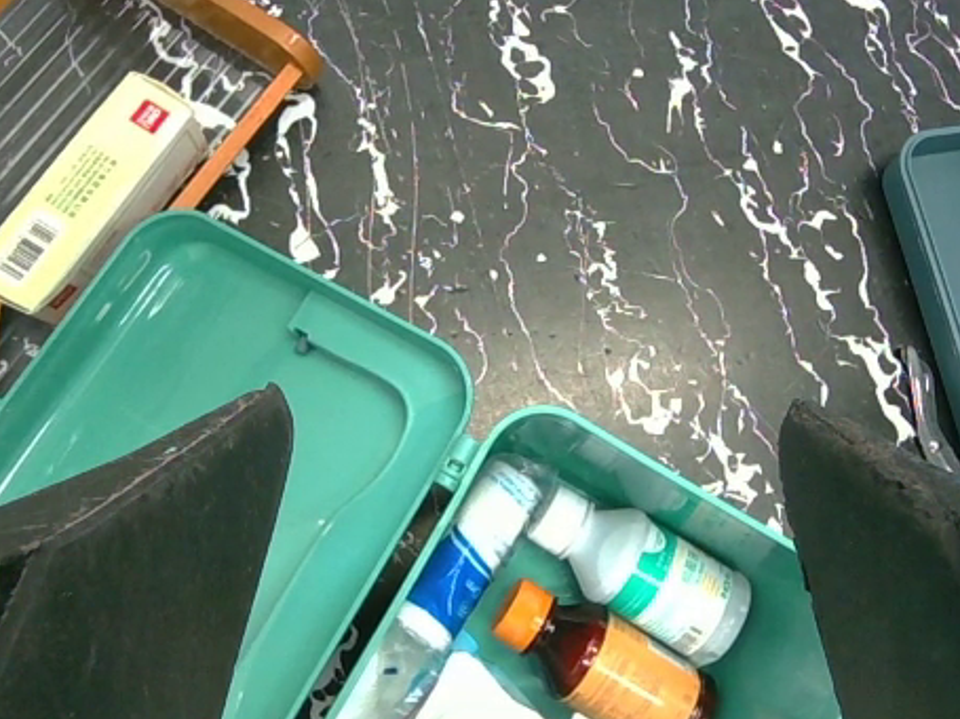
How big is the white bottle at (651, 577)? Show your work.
Actual span ≈ 10.1 cm
Opposite edges: (540, 508), (737, 631)
Span in pixels = √((737 − 540)² + (631 − 508)²) = 232 px
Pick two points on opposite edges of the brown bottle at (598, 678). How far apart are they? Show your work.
Actual span ≈ 4.1 cm
Opposite edges: (578, 710), (632, 627)
Span in pixels = √((632 − 578)² + (710 − 627)²) = 99 px
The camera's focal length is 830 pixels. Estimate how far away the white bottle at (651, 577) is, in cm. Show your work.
Distance = focal length × actual span ÷ span in pixels = 830 × 10.1 ÷ 232 = 36.1 cm
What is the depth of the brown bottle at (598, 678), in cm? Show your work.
Distance = focal length × actual span ÷ span in pixels = 830 × 4.1 ÷ 99 = 34.4 cm
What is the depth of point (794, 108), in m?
0.480
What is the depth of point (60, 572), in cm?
7.9
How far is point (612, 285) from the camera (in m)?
0.438
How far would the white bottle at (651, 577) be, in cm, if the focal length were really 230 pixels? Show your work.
Distance = focal length × actual span ÷ span in pixels = 230 × 10.1 ÷ 232 = 10.0 cm
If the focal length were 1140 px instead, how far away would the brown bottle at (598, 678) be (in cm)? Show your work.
Distance = focal length × actual span ÷ span in pixels = 1140 × 4.1 ÷ 99 = 47.2 cm
